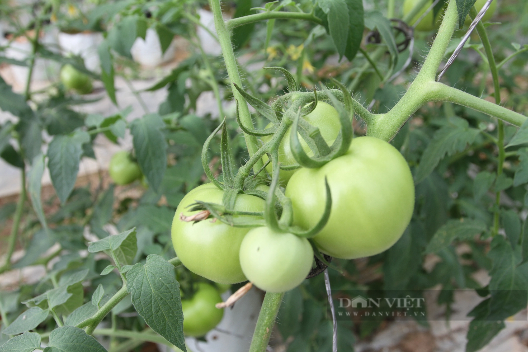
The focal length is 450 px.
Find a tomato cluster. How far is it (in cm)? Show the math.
Location: (287, 253)
Edges: (182, 262), (410, 173)
Size in the image = √((410 − 182)² + (262 − 173)²) = 245 px
Physical size ≈ 12.2 cm
Distance from the camera = focal length × physical size / size in the image = 450 × 12.2 / 245 = 22.4 cm
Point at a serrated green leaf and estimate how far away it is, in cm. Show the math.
Location: (157, 297)
Edges: (146, 257), (183, 350)
Size in the image = √((183 − 146)² + (350 − 257)²) = 100 px
Physical size ≈ 5.8 cm
Distance from the camera = focal length × physical size / size in the image = 450 × 5.8 / 100 = 26.1 cm
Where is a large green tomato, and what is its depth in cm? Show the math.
Location: (356, 199)
Edges: (301, 226), (410, 170)
Size in the image = √((410 − 301)² + (226 − 170)²) = 123 px
Physical size ≈ 6.1 cm
Distance from the camera = focal length × physical size / size in the image = 450 × 6.1 / 123 = 22.3 cm
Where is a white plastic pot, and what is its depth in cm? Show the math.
Location: (151, 50)
Edges: (132, 47), (173, 54)
Size in the image = √((173 − 132)² + (54 − 47)²) = 42 px
Physical size ≈ 15.9 cm
Distance from the camera = focal length × physical size / size in the image = 450 × 15.9 / 42 = 170.4 cm
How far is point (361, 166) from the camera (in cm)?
22.3
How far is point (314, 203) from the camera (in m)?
0.225
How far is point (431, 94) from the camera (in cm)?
25.8
